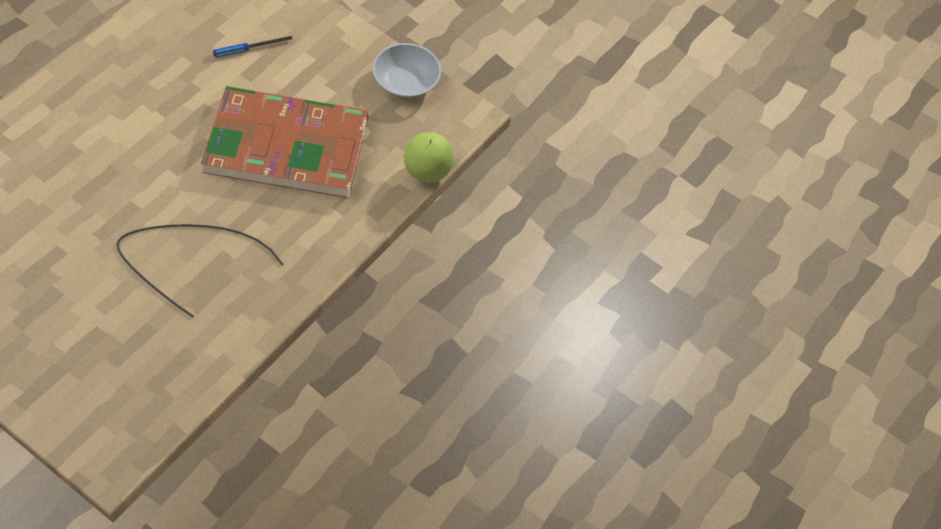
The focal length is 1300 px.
the book at <285, 142> distance from the spot at pixel <303, 122>:
0.05 m
camera depth of the spot at pixel <560, 371>:
2.86 m
range to the book at <285, 142>:
2.06 m
further back: the spot at pixel <137, 475> or the bowl at <406, 70>:
the bowl at <406, 70>
distance from the screwdriver at <244, 47> to the spot at pixel <188, 205>:
0.32 m
the screwdriver at <244, 47> depth (from camera):
2.17 m
spatial distance the spot at pixel <863, 228> to the bowl at <406, 70>:
1.44 m
distance from camera to the spot at pixel <188, 205>:
2.01 m
